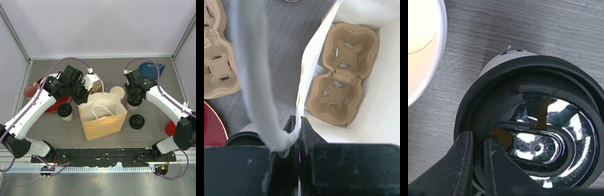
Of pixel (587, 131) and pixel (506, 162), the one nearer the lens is pixel (506, 162).
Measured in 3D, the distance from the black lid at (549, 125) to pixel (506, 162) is 5 centimeters.
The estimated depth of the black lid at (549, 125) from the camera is 15 centimeters.
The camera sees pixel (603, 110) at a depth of 16 centimeters.
